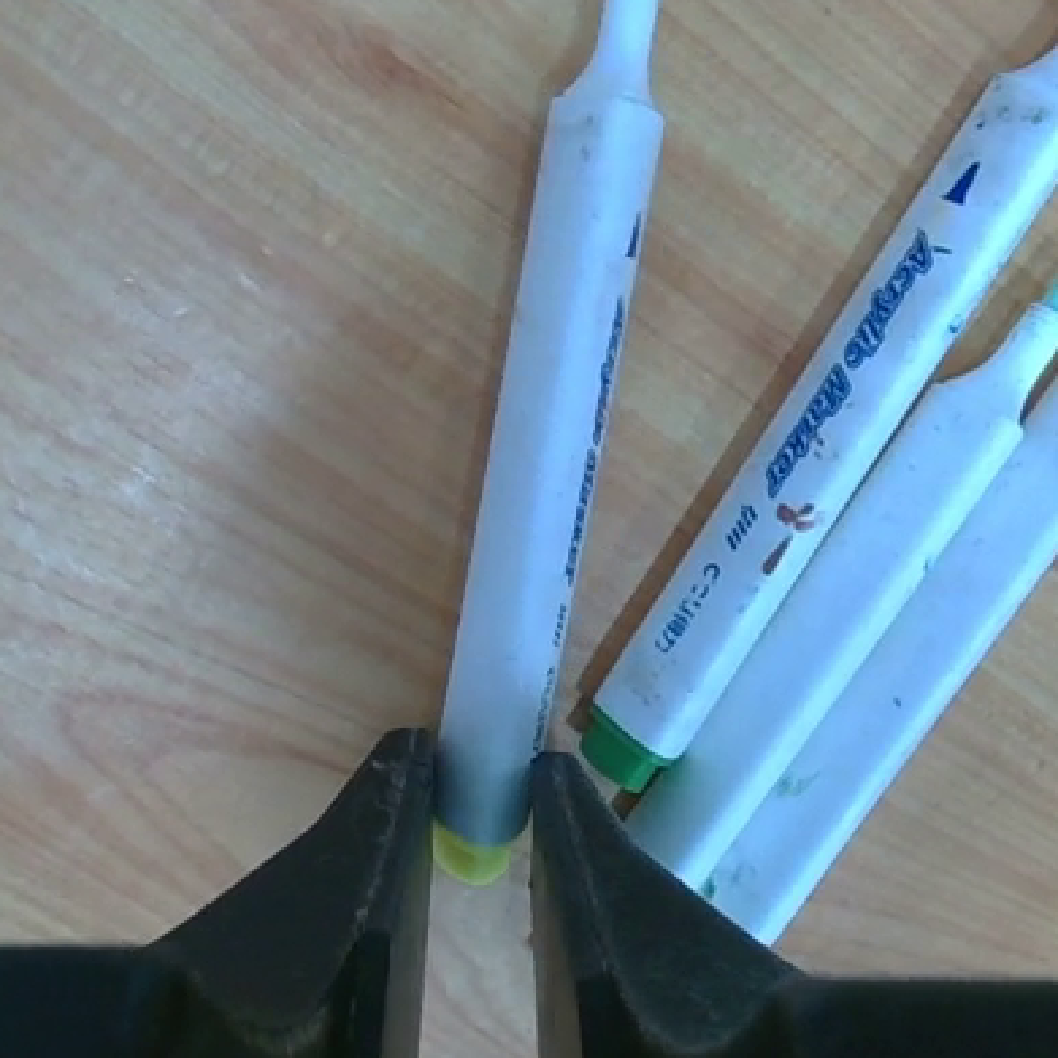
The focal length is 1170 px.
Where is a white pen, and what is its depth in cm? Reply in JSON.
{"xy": [599, 152], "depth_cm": 12.3}
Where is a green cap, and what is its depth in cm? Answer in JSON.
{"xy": [631, 761], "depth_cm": 14.4}
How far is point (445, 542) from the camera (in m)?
0.14
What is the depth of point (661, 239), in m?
0.14
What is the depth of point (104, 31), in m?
0.12
